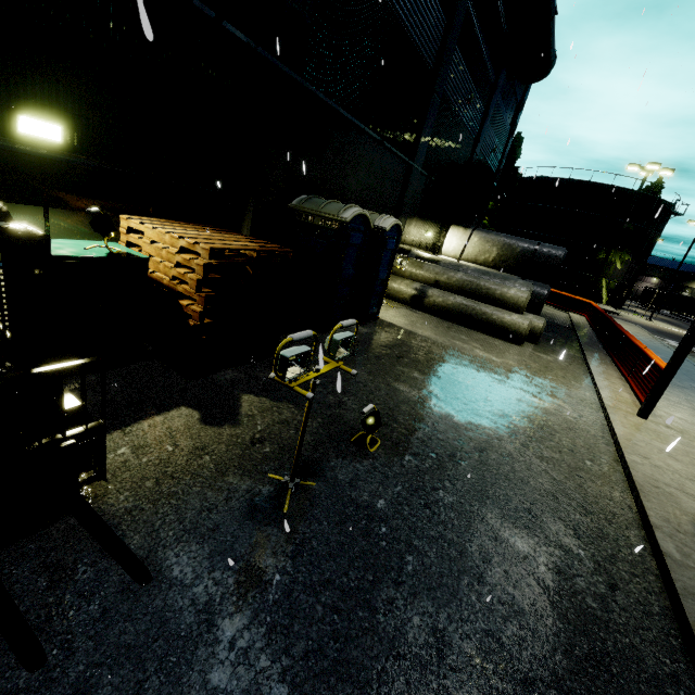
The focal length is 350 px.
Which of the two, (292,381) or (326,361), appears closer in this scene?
(292,381)

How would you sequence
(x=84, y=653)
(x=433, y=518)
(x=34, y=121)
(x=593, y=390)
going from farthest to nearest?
(x=593, y=390), (x=34, y=121), (x=433, y=518), (x=84, y=653)

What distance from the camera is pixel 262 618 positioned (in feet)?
8.14

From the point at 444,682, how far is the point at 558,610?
4.59 feet

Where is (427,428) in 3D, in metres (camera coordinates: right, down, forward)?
(1.26, 1.27, 5.46)

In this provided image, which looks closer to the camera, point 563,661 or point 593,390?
point 563,661

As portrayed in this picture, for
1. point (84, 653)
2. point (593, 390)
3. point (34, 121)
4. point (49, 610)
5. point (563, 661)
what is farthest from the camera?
point (593, 390)

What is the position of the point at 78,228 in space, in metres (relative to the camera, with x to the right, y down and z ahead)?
(-4.10, -1.81, 5.30)

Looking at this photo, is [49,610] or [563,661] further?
[563,661]

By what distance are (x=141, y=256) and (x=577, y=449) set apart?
754cm

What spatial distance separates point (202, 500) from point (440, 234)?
19.9 m

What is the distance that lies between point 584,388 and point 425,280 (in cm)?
669

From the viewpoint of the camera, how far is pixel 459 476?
454cm

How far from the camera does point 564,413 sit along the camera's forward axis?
7387 mm

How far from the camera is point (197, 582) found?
2598 mm

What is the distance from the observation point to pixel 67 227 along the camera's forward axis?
5.18 metres

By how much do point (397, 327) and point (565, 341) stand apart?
8.89m

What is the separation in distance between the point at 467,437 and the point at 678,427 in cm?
601

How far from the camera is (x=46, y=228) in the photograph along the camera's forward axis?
4.95 metres

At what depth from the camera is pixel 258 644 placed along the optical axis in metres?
2.33

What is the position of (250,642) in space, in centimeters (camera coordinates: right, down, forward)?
(-65, 198, 233)

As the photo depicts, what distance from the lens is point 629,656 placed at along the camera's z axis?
112 inches

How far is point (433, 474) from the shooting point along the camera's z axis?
4449mm
